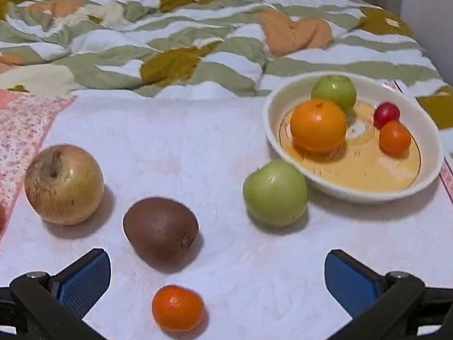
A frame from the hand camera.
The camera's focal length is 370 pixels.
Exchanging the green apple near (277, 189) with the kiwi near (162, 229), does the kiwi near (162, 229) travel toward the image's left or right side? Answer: Right
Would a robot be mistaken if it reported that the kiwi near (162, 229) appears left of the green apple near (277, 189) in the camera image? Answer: No
